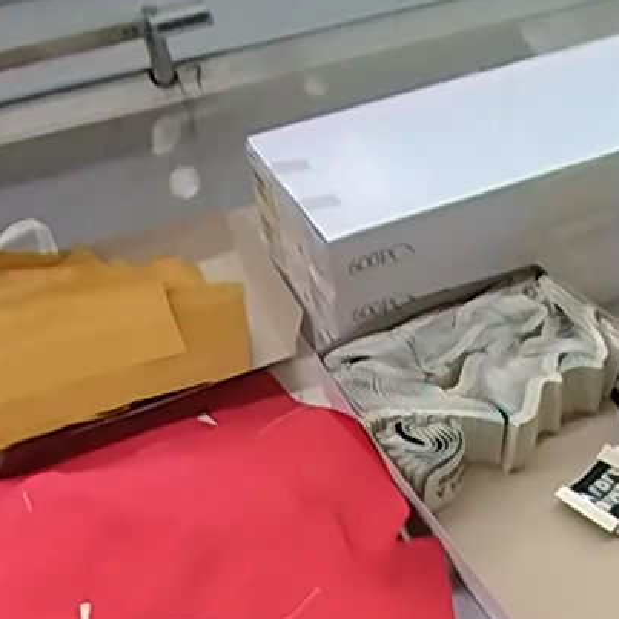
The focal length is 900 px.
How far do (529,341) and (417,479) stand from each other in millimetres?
116

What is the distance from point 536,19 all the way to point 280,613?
1065 millimetres

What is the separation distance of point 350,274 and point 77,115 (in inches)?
27.15

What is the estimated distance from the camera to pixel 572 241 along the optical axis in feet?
1.906

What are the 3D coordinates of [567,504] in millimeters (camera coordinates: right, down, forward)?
(134, 101, 459)

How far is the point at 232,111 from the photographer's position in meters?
1.127

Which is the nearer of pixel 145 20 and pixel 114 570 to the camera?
pixel 114 570

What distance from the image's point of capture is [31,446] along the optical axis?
54.8 centimetres

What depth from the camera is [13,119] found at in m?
1.052

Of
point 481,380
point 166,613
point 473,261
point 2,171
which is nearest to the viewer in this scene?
point 166,613

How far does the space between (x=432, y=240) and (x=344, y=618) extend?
0.746ft

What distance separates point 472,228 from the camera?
0.541 metres

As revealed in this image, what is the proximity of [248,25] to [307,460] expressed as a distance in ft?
2.821

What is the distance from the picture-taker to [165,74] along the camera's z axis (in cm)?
117.1

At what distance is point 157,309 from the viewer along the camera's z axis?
2.183ft

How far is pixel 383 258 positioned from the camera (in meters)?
0.531

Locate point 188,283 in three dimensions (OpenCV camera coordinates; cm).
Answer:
(-9.3, -2.0, 70.0)

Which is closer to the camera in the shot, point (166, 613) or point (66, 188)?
point (166, 613)

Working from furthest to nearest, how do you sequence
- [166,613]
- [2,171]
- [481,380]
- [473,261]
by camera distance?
[2,171] > [473,261] > [481,380] > [166,613]

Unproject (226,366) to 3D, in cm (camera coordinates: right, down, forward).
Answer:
(-5.7, 4.0, 63.0)

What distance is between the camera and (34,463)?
54.7cm

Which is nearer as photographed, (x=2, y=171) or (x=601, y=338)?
(x=601, y=338)

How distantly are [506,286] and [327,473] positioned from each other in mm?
168
